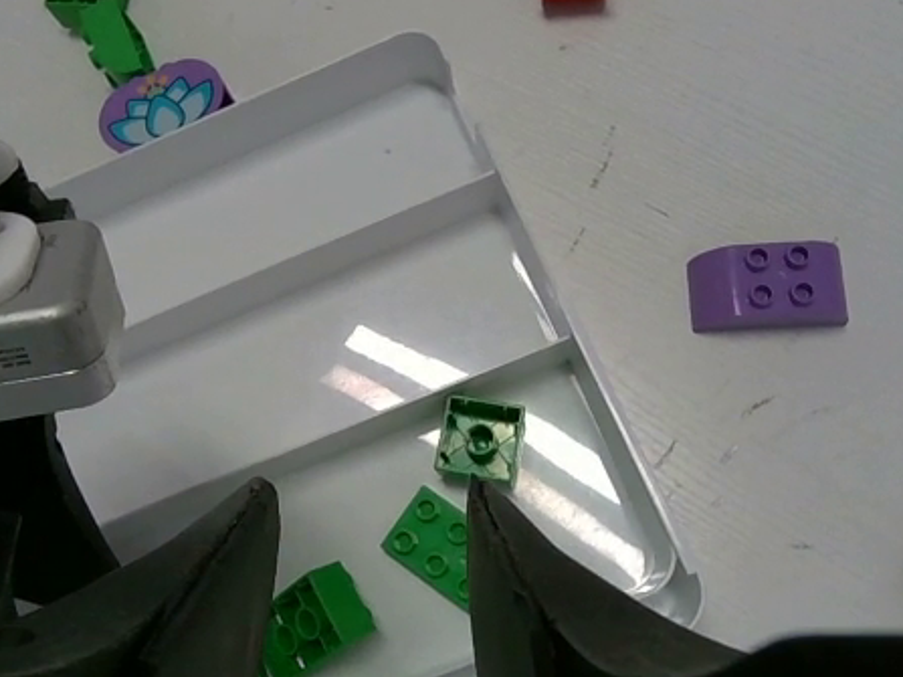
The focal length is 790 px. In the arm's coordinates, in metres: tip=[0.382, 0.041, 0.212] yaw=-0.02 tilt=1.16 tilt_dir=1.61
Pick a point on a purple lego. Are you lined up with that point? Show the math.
Purple lego: pixel (752, 285)
Going straight down, the gripper lands at: (447, 566)
Gap right in the picture: about 0.128 m
Gap up in the picture: about 0.113 m
Picture right, in the arm's axes = (cos(yaw), sin(yaw)) = (cos(-0.02), sin(-0.02)) = (1.000, -0.020)
Picture up, in the arm's axes = (-sin(yaw), cos(yaw)) = (0.020, 1.000)
Move = gap right * picture right + gap up * picture up = 0.128 * (1.000, -0.020) + 0.113 * (0.020, 1.000) = (0.130, 0.110) m
New position = tip + move = (0.382, 0.041) + (0.130, 0.110) = (0.512, 0.151) m
Length of the move = sqrt(0.130^2 + 0.110^2) = 0.170 m
Lined up (within 0.02 m)? 0.170 >= 0.02, so no
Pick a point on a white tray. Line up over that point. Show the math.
White tray: pixel (330, 271)
Going straight down, the gripper lands at: (447, 566)
Gap right in the picture: about -0.055 m
Gap up in the picture: about 0.135 m
Picture right, in the arm's axes = (cos(yaw), sin(yaw)) = (cos(-0.02), sin(-0.02)) = (1.000, -0.020)
Picture up, in the arm's axes = (-sin(yaw), cos(yaw)) = (0.020, 1.000)
Move = gap right * picture right + gap up * picture up = -0.055 * (1.000, -0.020) + 0.135 * (0.020, 1.000) = (-0.052, 0.136) m
New position = tip + move = (0.382, 0.041) + (-0.052, 0.136) = (0.330, 0.177) m
Length of the move = sqrt((-0.052)^2 + 0.136^2) = 0.146 m
Lined up before the move (within 0.02 m)? 0.146 >= 0.02, so no
